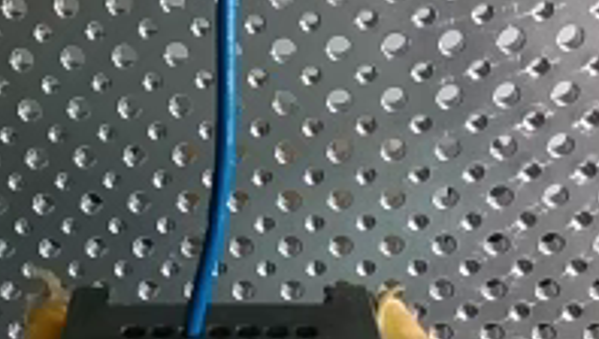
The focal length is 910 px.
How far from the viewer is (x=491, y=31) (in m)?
0.336

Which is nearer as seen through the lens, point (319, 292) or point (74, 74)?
point (74, 74)

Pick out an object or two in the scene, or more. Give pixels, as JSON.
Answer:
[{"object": "blue cable", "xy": [225, 92]}]

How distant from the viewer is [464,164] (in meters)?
0.354

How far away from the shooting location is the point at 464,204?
14.17 inches

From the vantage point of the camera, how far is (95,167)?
357 millimetres

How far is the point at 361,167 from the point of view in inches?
13.98

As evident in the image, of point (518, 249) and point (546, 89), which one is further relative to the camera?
point (518, 249)

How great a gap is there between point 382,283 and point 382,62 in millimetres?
92

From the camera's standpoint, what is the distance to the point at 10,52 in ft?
1.117

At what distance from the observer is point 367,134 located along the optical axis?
1.150 feet

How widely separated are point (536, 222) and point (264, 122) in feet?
0.366

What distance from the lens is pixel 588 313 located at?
0.376 metres

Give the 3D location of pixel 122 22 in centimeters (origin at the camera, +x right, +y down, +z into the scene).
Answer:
(-6.6, -5.5, 33.6)

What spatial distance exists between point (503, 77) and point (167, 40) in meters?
0.123

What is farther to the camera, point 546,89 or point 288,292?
point 288,292

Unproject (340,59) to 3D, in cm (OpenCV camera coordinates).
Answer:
(1.5, -4.1, 34.0)

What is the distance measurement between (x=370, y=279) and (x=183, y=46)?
12.1cm
